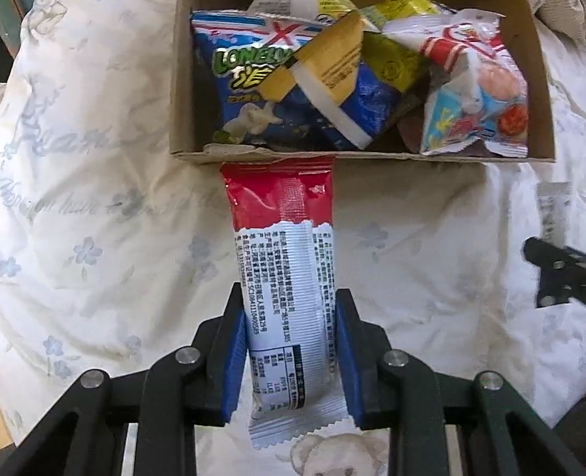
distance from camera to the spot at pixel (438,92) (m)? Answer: 0.158 m.
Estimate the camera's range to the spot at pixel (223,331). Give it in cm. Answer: 9.1 cm.
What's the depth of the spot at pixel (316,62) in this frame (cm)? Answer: 15.1 cm.
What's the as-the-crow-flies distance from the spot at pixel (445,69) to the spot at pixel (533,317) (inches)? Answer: 9.2 in.
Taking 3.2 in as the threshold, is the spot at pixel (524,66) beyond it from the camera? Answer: Yes.
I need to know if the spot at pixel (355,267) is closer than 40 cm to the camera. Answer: Yes.
